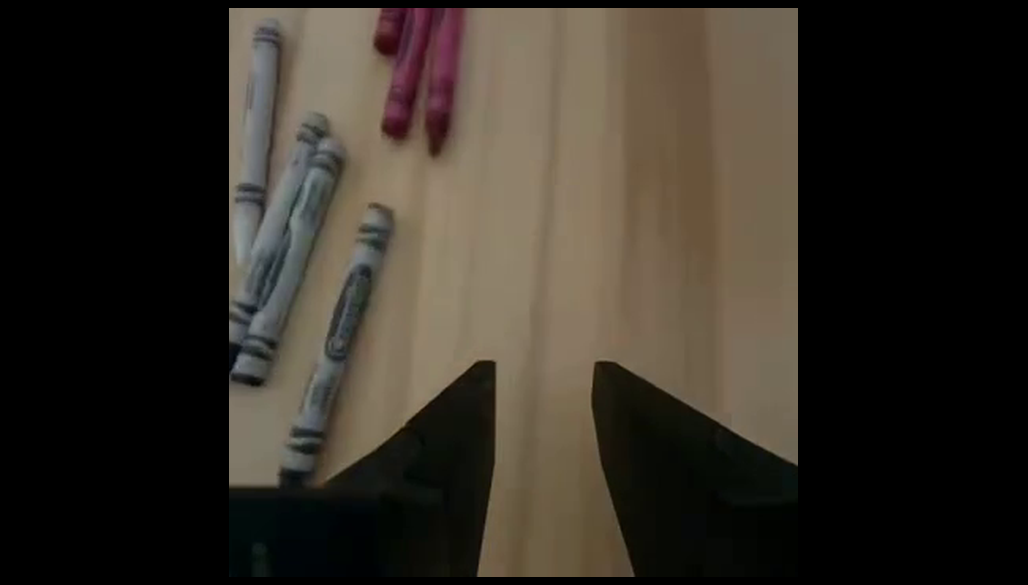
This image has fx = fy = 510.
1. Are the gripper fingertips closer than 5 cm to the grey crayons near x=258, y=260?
No
